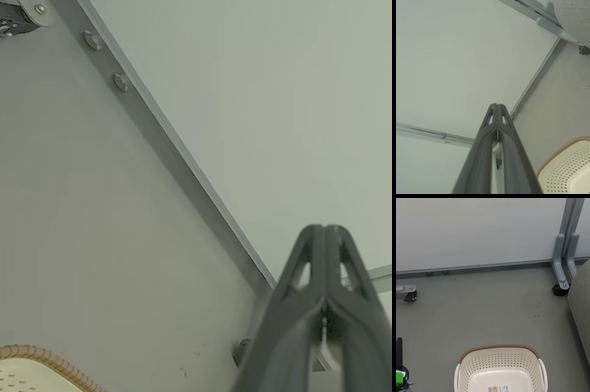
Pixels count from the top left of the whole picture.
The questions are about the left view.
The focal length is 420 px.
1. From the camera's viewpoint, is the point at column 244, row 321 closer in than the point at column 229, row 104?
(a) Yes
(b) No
b
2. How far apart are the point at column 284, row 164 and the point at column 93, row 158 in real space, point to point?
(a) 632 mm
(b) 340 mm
b
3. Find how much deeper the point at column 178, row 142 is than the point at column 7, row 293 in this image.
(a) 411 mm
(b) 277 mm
b
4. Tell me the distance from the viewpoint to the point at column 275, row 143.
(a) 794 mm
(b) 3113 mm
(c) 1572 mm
a
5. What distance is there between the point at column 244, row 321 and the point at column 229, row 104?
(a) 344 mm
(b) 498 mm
b
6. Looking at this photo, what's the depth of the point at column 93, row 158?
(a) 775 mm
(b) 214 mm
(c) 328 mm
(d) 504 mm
a
